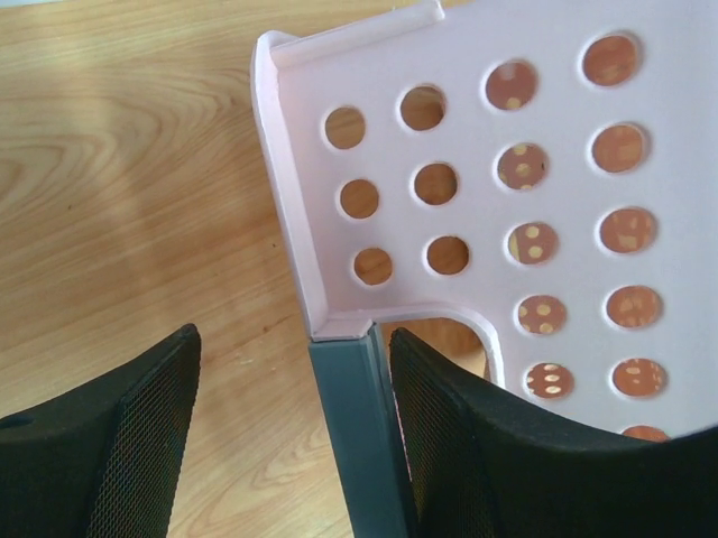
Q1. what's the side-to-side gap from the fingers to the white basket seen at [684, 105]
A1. 8.9 cm right

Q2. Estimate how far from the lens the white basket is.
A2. ~10.8 cm

